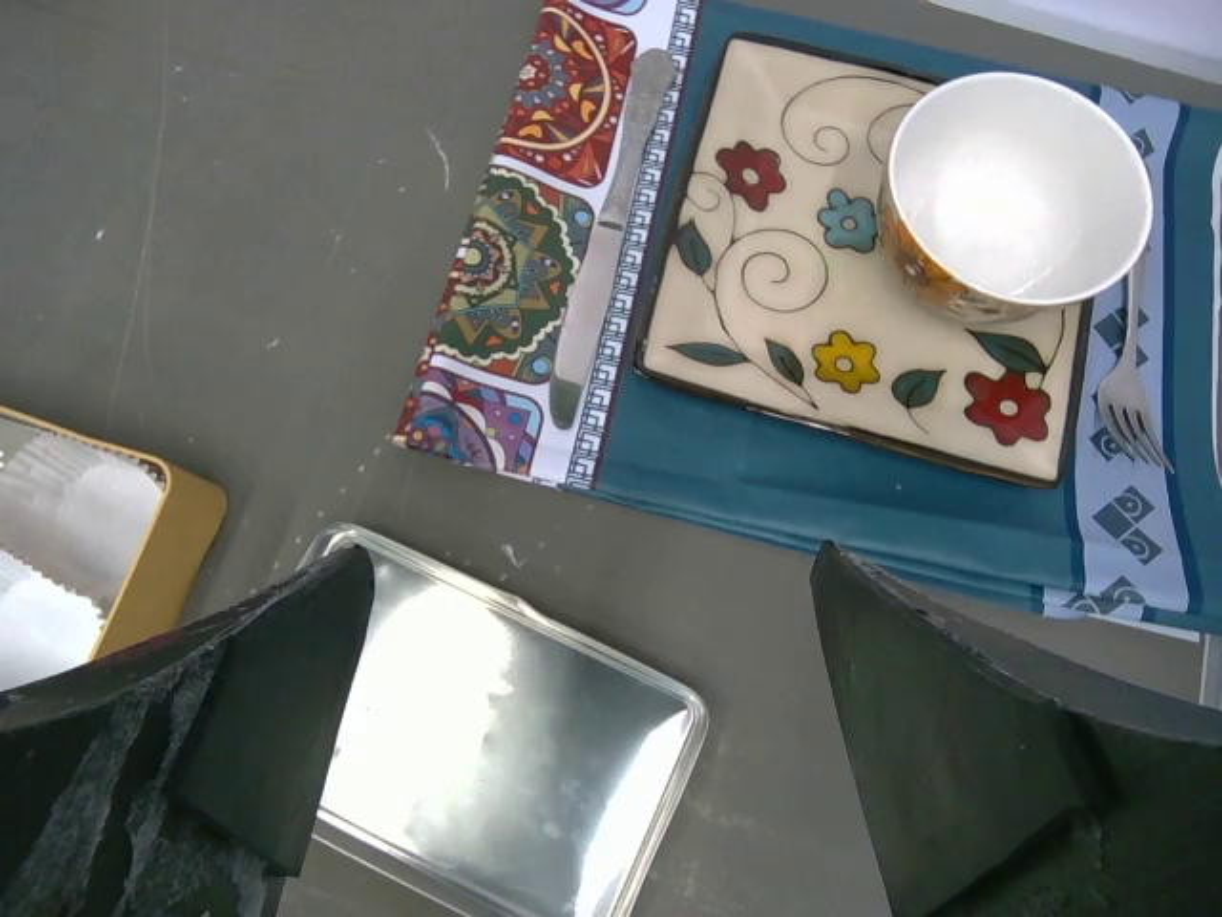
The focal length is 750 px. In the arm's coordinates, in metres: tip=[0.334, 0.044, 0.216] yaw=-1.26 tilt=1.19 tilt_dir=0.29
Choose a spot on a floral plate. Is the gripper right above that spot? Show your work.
Floral plate: at (783, 314)
Spot straight below the gripper: (579, 645)
Gap right in the picture: about 0.099 m
Gap up in the picture: about 0.158 m
Picture right, in the arm's axes = (cos(yaw), sin(yaw)) = (cos(-1.26), sin(-1.26)) = (0.306, -0.952)
Picture up, in the arm's axes = (-sin(yaw), cos(yaw)) = (0.952, 0.306)
Move = gap right * picture right + gap up * picture up = 0.099 * (0.306, -0.952) + 0.158 * (0.952, 0.306) = (0.181, -0.046) m
Target = tip + move = (0.334, 0.044) + (0.181, -0.046) = (0.515, -0.002) m
Distance to move = sqrt(0.181^2 + (-0.046)^2) = 0.187 m
Lined up (within 0.02 m)? 0.187 >= 0.02, so no
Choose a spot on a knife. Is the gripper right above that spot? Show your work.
Knife: at (655, 71)
Spot straight below the gripper: (579, 645)
Gap right in the picture: about 0.038 m
Gap up in the picture: about 0.309 m
Picture right, in the arm's axes = (cos(yaw), sin(yaw)) = (cos(-1.26), sin(-1.26)) = (0.306, -0.952)
Picture up, in the arm's axes = (-sin(yaw), cos(yaw)) = (0.952, 0.306)
Move = gap right * picture right + gap up * picture up = 0.038 * (0.306, -0.952) + 0.309 * (0.952, 0.306) = (0.306, 0.058) m
Target = tip + move = (0.334, 0.044) + (0.306, 0.058) = (0.640, 0.102) m
Distance to move = sqrt(0.306^2 + 0.058^2) = 0.311 m
Lined up (within 0.02 m)? 0.311 >= 0.02, so no
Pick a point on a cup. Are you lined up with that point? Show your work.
Cup: at (1016, 205)
Spot straight below the gripper: (579, 645)
Gap right in the picture: about 0.218 m
Gap up in the picture: about 0.214 m
Picture right, in the arm's axes = (cos(yaw), sin(yaw)) = (cos(-1.26), sin(-1.26)) = (0.306, -0.952)
Picture up, in the arm's axes = (-sin(yaw), cos(yaw)) = (0.952, 0.306)
Move = gap right * picture right + gap up * picture up = 0.218 * (0.306, -0.952) + 0.214 * (0.952, 0.306) = (0.270, -0.142) m
Target = tip + move = (0.334, 0.044) + (0.270, -0.142) = (0.604, -0.098) m
Distance to move = sqrt(0.270^2 + (-0.142)^2) = 0.305 m
Lined up (within 0.02 m)? 0.305 >= 0.02, so no
